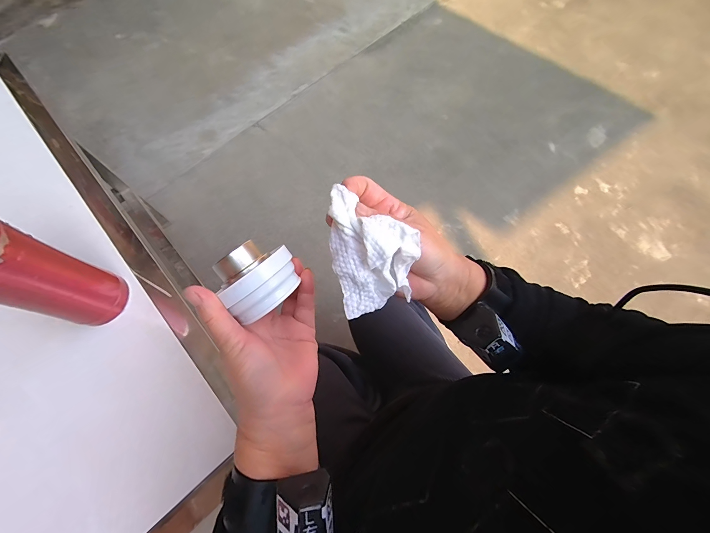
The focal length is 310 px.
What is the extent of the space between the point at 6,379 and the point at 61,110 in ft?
4.95

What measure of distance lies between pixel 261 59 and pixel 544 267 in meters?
1.39

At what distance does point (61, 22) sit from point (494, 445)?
2.33 m

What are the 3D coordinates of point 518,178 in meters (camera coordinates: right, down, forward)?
(0.571, -0.307, 1.077)

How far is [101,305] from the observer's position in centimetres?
37.4

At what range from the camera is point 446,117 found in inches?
47.32

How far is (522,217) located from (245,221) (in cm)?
94.2

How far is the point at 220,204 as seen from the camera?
109.7 cm

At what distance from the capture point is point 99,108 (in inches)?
52.56

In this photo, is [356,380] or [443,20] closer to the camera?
[356,380]

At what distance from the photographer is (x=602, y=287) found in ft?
3.04

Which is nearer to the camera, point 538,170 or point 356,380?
point 356,380

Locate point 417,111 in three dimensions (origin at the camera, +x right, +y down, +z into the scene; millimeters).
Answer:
(247, -614, 1219)

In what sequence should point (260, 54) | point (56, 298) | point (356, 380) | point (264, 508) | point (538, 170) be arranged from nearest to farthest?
point (264, 508)
point (56, 298)
point (356, 380)
point (538, 170)
point (260, 54)

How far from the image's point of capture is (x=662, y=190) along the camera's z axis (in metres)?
1.06

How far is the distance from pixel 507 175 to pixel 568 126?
358mm

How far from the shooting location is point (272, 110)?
4.065 ft

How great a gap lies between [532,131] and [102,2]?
2.10 metres

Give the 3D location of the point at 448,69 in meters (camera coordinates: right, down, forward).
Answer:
(0.408, -0.868, 1.351)

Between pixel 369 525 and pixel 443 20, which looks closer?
pixel 369 525

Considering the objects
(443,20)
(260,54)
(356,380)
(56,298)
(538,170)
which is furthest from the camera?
(443,20)

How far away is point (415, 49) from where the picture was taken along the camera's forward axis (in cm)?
136.1

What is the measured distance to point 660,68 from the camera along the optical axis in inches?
53.55
